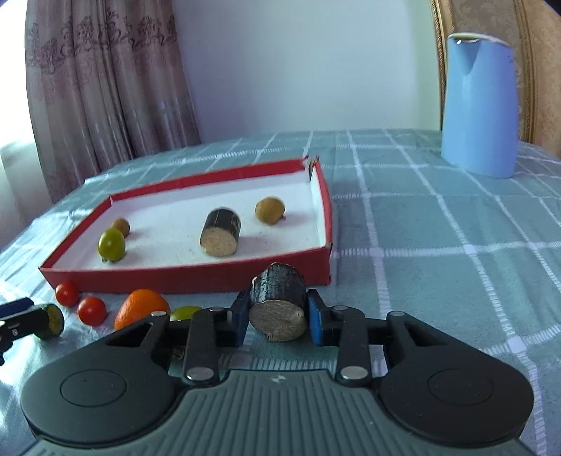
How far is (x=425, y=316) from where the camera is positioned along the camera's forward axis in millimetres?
147

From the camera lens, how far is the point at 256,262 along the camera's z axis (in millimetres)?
174

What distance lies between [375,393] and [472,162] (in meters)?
0.420

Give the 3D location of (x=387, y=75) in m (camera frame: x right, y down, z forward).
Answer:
(0.427, -0.620, 0.826)

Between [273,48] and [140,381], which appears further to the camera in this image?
[273,48]

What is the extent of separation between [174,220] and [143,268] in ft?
0.432

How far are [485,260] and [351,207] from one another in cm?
15.1

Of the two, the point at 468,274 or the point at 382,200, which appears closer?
the point at 468,274

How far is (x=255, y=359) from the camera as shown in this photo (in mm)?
144

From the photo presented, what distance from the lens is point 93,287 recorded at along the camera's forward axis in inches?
8.04

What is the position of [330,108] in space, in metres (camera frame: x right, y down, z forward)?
(0.224, -0.534, 1.011)

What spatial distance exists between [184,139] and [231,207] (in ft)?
4.012

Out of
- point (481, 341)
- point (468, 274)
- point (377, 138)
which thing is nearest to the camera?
point (481, 341)

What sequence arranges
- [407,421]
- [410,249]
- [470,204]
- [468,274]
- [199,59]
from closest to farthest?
[407,421], [468,274], [410,249], [470,204], [199,59]

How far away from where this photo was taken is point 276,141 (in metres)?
0.569

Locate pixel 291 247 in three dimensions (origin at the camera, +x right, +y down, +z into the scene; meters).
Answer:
(0.012, 0.012, 0.232)

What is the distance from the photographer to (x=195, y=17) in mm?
951

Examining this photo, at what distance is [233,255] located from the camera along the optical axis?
233 millimetres

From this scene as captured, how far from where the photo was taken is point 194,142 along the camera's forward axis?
4.484ft

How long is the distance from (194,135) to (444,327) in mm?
1476

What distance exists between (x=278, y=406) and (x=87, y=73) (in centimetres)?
117.7

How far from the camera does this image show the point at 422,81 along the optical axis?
30.19 inches

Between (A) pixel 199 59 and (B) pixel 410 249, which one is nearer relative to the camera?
(B) pixel 410 249
